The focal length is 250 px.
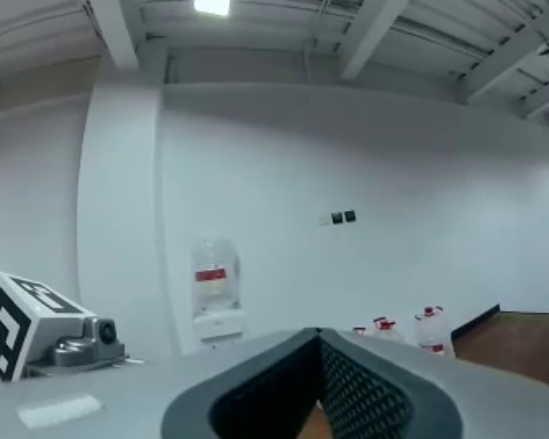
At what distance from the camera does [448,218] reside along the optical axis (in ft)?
6.953

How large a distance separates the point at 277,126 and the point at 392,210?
125.2 centimetres

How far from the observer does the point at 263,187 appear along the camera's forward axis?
1.911 metres

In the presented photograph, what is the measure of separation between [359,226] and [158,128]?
5.723 ft

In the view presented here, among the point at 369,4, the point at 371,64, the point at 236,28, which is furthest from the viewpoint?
the point at 371,64

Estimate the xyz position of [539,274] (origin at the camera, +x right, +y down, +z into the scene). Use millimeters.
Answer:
(3627, 851, 2226)

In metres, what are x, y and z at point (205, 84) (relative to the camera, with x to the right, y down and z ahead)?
(-0.606, -1.113, 1.922)

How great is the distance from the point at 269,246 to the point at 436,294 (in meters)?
1.621

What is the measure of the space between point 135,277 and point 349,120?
212.0 centimetres

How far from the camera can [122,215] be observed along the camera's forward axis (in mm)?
1499

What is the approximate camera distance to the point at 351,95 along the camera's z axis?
7.144 feet

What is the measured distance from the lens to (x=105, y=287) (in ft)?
4.620

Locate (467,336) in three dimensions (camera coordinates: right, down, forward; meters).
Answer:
(1.806, 1.182, 1.821)

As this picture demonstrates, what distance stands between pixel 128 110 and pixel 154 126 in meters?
0.256

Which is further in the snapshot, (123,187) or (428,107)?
(428,107)

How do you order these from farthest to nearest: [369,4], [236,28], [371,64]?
1. [371,64]
2. [236,28]
3. [369,4]

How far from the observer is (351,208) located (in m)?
1.993

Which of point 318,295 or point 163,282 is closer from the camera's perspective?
point 163,282

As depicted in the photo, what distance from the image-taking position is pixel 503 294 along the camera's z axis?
6.801ft

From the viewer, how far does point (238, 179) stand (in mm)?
1896

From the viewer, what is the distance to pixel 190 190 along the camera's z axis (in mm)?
1824

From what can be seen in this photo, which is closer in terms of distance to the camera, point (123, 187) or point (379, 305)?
point (123, 187)

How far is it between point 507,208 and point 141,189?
3851mm
